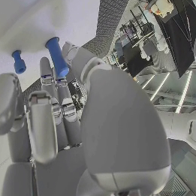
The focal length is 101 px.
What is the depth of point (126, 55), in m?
2.621
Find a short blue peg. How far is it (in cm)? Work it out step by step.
Position in the image: (19, 61)
Edge pixels: (17, 50), (21, 73)
Size in the image = √((21 - 17)² + (73 - 50)²) = 23 px
Actual size ≈ 2.3 cm
Distance = focal length × actual size / size in the image = 101 × 2.3 / 23 = 10.1 cm
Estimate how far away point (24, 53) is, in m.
0.114
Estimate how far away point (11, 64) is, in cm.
11.2
